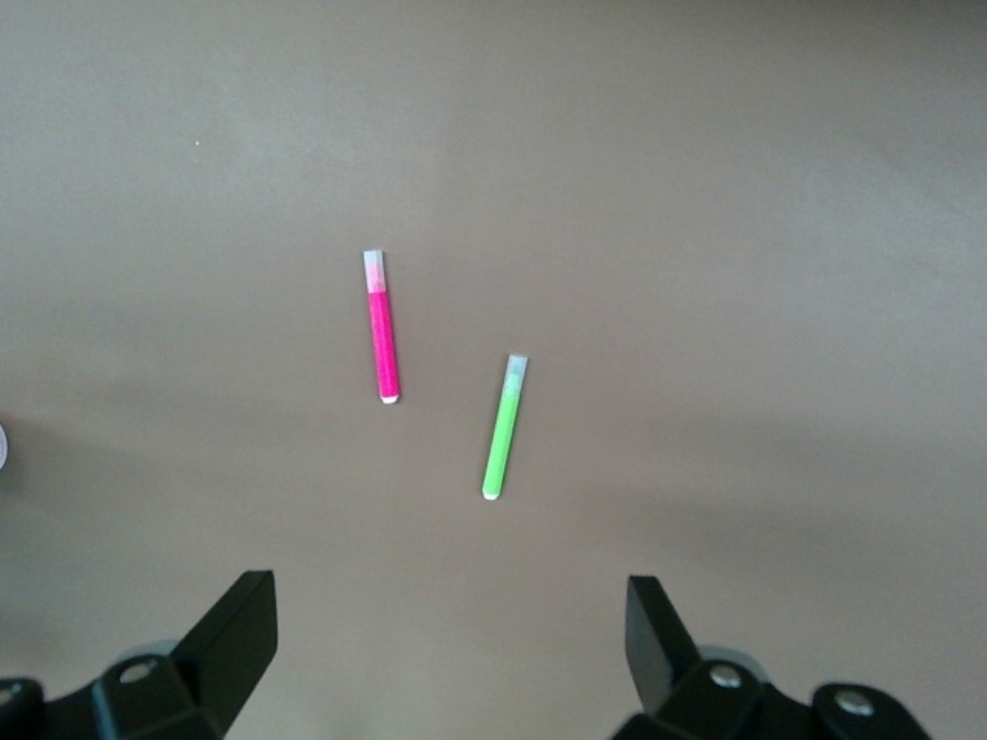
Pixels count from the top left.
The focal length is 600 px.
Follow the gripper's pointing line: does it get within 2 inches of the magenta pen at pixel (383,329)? No.
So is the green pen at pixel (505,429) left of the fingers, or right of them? Right.
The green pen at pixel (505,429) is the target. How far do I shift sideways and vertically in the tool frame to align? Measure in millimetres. Right: 21 millimetres; down: 32 millimetres.
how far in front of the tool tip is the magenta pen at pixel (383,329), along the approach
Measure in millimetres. Around 359 millimetres.
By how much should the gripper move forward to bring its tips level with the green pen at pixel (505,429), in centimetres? Around 35.9 centimetres.
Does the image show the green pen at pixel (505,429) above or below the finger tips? Above.
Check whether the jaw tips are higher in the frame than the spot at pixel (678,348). No.
